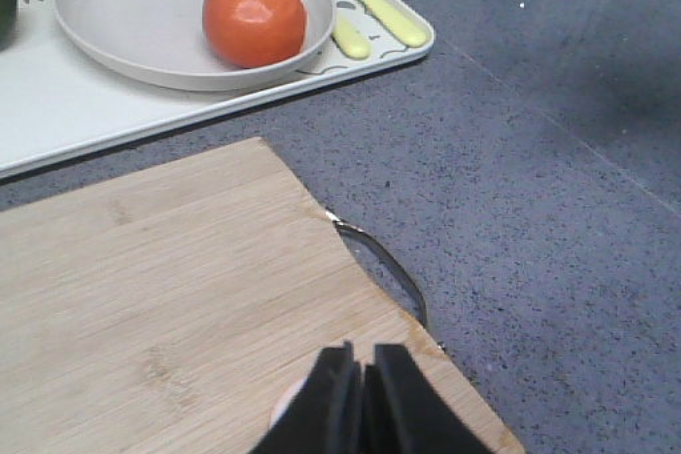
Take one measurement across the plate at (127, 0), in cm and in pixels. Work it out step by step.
True size: about 19.1 cm
Opposite edges: (57, 18), (334, 18)
Apparent size = 334 - 57 = 277 px
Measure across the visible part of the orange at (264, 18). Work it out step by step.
True size: about 6.8 cm
Opposite edges: (202, 18), (305, 18)
Apparent size = 305 - 202 = 103 px
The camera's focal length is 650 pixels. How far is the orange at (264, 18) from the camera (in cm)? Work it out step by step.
Distance = focal length * true size / apparent size = 650 * 6.8 / 103 = 42.9 cm
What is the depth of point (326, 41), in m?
0.508
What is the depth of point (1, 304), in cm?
29.7
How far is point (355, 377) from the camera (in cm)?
11.7
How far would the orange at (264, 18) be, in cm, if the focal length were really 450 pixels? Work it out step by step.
Distance = focal length * true size / apparent size = 450 * 6.8 / 103 = 29.7 cm
